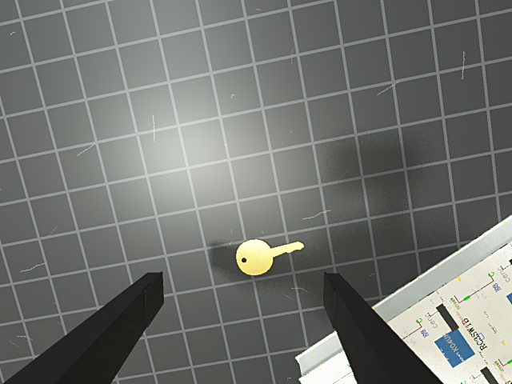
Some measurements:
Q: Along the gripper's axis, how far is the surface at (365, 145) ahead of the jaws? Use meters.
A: 0.068 meters
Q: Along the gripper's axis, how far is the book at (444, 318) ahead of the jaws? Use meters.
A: 0.043 meters
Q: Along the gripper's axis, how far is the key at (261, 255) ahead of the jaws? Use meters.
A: 0.064 meters
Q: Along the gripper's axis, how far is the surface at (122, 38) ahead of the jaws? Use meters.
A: 0.070 meters
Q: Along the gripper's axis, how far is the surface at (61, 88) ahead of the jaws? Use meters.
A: 0.069 meters
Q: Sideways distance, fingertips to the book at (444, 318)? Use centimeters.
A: 13.4 centimeters to the right
